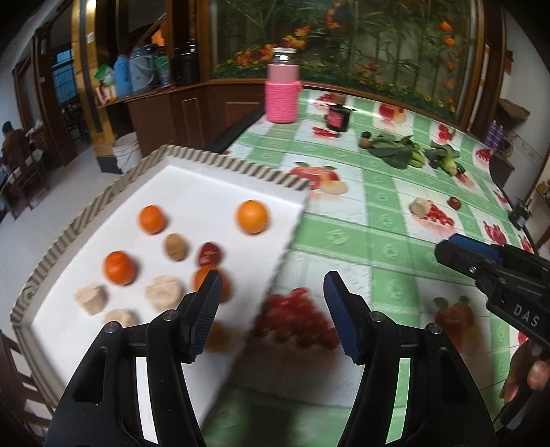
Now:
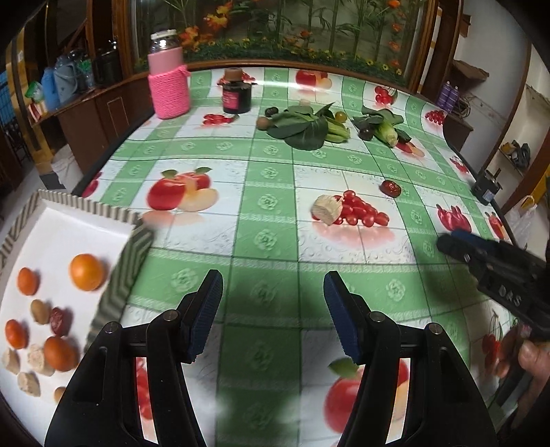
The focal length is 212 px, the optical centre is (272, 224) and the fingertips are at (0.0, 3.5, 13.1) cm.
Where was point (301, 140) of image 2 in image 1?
[394, 160]
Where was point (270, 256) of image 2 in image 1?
[391, 230]
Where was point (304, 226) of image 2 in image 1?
[406, 216]
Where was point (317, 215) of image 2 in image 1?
[414, 211]
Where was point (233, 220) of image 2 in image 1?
[363, 204]
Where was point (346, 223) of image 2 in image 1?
[430, 219]
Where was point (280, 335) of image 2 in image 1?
[404, 277]
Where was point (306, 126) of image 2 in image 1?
[397, 151]
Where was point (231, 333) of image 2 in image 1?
[376, 272]
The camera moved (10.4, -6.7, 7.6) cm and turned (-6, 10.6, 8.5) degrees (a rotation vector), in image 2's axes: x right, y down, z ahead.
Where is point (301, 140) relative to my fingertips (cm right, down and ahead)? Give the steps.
In image 1: (394, 160)
Lens distortion: too large to triangulate
Depth by eye ≈ 30.0 cm
Right of the camera ≈ 4.4 cm
Down from the camera ≈ -12.7 cm
Offset = (right, down, depth) - fingertips = (4.4, -12.7, 30.0) - (0.0, 3.5, 13.1) = (4.4, -16.2, 16.9) cm
Between the fingers? no
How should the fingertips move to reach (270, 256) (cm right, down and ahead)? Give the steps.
In image 1: (391, 230)
Lens distortion: too large to triangulate
Depth by eye ≈ 18.8 cm
Right of the camera = (x - centre x) * depth / focal length = (270 - 272) * 18.8 / 212 = -0.2 cm
Down from the camera = (y - centre y) * depth / focal length = (256 - 224) * 18.8 / 212 = 2.8 cm
Offset = (right, down, depth) - fingertips = (-0.2, 2.8, 18.8) - (0.0, 3.5, 13.1) = (-0.2, -0.7, 5.7) cm
Between the fingers? no
